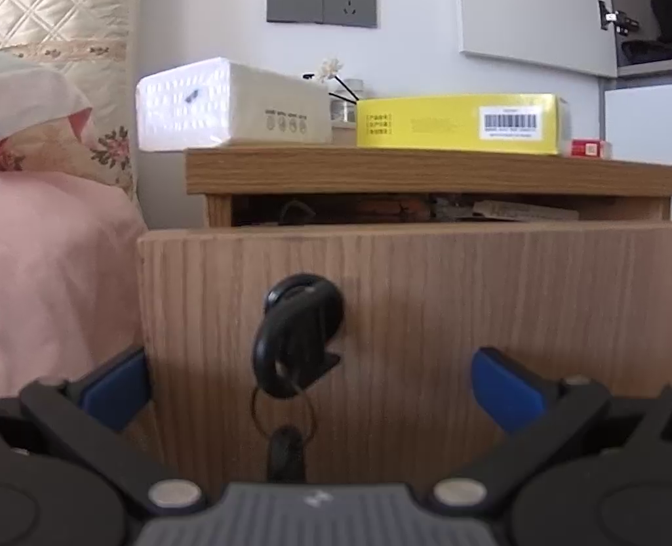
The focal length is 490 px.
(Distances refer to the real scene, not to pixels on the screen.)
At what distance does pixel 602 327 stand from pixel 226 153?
196 millimetres

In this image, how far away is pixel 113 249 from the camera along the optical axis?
14.06 inches

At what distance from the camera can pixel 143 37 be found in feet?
1.964

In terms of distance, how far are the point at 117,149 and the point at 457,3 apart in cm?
56.1

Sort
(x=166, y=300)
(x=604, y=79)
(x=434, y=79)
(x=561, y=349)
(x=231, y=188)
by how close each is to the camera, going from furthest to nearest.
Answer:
(x=604, y=79), (x=434, y=79), (x=231, y=188), (x=561, y=349), (x=166, y=300)

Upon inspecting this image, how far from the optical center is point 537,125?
0.923 feet

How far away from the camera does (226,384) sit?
137 mm

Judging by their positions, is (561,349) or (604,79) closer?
(561,349)

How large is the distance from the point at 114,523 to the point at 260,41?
699mm

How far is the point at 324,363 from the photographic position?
13.5 cm

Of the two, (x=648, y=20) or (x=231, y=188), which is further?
(x=648, y=20)

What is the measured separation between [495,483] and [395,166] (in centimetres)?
22.0

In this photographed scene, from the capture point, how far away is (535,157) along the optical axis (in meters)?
0.279

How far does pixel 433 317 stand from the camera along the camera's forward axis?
144 millimetres

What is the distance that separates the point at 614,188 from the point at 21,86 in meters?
0.444

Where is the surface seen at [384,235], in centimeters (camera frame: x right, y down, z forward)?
(1.4, -1.0, 13.8)

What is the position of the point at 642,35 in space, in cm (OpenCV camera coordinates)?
(62.8, -46.4, 74.9)

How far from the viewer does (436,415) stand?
150 millimetres

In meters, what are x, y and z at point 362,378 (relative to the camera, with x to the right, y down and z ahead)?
(0.008, 0.032, 0.144)

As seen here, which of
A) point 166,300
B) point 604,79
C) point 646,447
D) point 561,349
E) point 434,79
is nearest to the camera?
point 646,447

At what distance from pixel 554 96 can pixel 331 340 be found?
0.230 m

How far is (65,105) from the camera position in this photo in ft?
1.106

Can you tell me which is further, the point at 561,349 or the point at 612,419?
the point at 561,349
